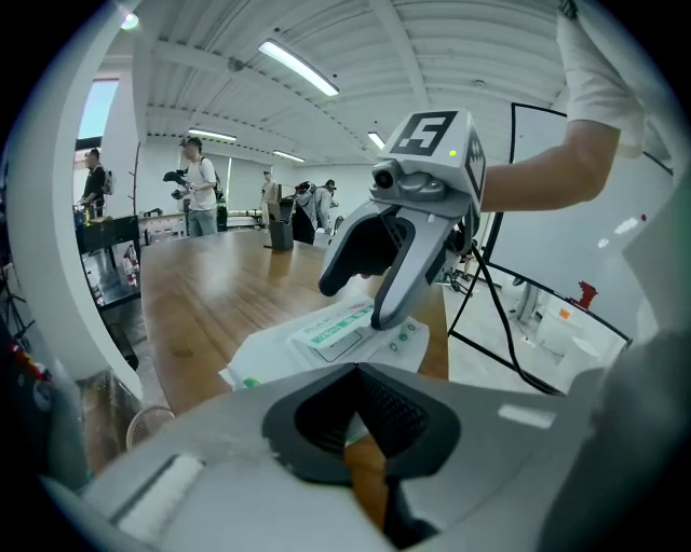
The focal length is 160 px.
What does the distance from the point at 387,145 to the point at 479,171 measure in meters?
0.088

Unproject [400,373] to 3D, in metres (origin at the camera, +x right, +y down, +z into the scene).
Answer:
(0.030, 0.055, 0.084)

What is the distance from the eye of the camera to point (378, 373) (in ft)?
0.283

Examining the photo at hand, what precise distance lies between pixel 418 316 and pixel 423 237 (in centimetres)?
22.4

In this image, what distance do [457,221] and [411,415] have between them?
0.409 feet

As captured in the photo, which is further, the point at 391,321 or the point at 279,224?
the point at 279,224

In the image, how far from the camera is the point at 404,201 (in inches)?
5.15

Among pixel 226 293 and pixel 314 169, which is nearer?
pixel 226 293

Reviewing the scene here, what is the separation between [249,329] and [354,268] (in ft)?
0.505

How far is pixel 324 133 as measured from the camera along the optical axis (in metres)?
3.094

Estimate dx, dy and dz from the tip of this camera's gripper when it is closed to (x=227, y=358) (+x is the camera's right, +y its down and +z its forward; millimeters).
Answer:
(-135, 31, 28)

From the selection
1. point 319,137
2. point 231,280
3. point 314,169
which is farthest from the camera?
point 314,169

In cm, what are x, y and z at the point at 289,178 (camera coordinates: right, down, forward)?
(-211.5, -365.7, 517.3)

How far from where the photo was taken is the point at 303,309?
0.829ft

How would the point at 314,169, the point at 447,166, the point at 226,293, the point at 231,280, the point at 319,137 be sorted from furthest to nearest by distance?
the point at 314,169 > the point at 319,137 > the point at 231,280 > the point at 226,293 > the point at 447,166

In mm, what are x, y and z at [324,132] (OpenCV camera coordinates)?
(-560, -3466, 3041)

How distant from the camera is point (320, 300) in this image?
290mm

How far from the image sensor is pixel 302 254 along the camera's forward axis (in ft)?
1.789

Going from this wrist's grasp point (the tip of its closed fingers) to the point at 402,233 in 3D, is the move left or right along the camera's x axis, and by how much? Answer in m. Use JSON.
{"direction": "right", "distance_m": 0.039}

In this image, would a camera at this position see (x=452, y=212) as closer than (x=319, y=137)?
Yes

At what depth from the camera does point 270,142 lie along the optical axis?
367.2cm

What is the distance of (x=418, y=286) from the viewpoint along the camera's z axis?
9.9 cm

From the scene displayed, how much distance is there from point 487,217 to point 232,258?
515.6 centimetres

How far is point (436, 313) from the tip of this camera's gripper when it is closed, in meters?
0.266

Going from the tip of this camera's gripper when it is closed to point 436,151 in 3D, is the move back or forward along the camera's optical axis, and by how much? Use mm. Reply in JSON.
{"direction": "back", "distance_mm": 19}

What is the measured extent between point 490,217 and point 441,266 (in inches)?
201.18

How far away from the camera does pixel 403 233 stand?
13.3cm
